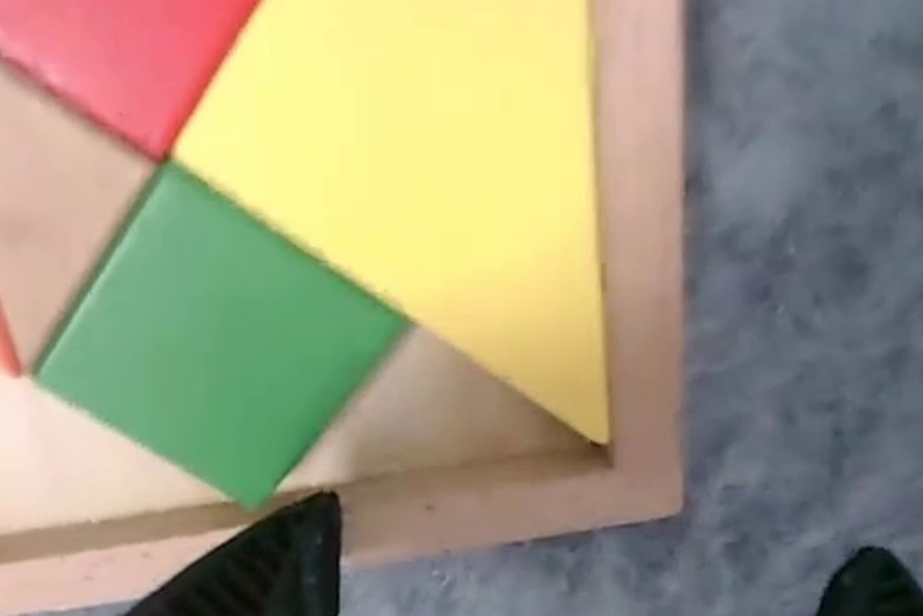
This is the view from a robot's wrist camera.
If this photo were mirrored left-to-right, would the green square then appear to the right of the yellow triangle? -> yes
If your eyes travel up the frame, which of the green square or the yellow triangle is the final one they meet? -> the yellow triangle
Suppose the photo is turned upside down. Does the green square end up nearer the bottom than the yellow triangle? -> no
Would nudging the green square rightward in the camera's view give it more room from the yellow triangle? -> no
